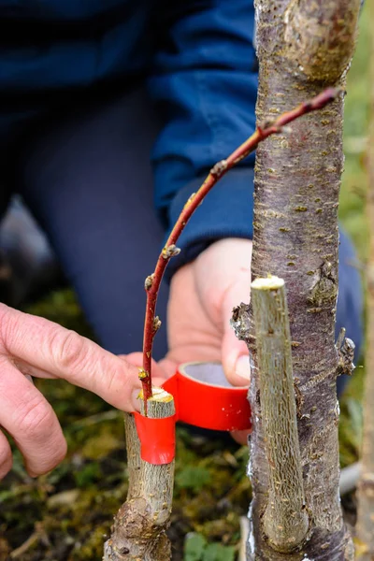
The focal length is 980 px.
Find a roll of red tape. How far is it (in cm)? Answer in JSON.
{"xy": [208, 397], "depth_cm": 45.6}
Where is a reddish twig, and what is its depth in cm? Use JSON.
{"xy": [193, 206], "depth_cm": 35.5}
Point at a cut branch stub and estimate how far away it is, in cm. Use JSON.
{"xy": [279, 418], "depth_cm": 37.7}
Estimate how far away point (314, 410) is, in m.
0.425
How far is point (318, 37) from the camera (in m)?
0.356
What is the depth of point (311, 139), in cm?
38.9
